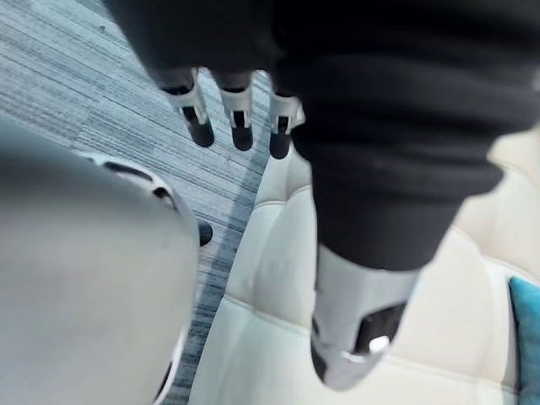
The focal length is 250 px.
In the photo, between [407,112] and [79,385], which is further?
[79,385]

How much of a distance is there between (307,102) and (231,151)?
0.598m

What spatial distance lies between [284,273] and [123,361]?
223 millimetres

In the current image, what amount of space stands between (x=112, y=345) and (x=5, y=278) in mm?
47

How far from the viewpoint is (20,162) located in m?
0.091

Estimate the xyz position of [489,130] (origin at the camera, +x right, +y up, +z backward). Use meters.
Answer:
(0.036, 0.013, -0.043)

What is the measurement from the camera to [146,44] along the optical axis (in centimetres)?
6.8

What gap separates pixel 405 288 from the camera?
0.219ft

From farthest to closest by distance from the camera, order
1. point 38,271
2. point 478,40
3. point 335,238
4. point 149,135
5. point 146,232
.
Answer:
point 149,135 > point 146,232 > point 38,271 > point 335,238 > point 478,40

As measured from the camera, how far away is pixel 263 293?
0.341m

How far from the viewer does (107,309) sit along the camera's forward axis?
105 mm

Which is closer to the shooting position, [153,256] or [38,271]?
[38,271]

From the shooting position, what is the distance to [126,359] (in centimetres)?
11.2

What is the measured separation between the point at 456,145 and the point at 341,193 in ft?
0.072

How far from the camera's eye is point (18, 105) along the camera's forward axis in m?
0.471

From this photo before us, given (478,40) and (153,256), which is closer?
(478,40)

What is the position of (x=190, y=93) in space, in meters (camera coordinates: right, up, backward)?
(-0.040, 0.054, -0.118)

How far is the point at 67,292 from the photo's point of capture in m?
0.092

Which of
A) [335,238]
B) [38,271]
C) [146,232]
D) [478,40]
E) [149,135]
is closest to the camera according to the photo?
[478,40]

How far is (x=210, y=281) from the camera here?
55.6 cm

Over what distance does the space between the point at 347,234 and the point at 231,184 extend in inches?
22.44

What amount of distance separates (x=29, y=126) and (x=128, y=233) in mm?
554

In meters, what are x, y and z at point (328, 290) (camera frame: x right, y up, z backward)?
(0.015, -0.023, -0.073)
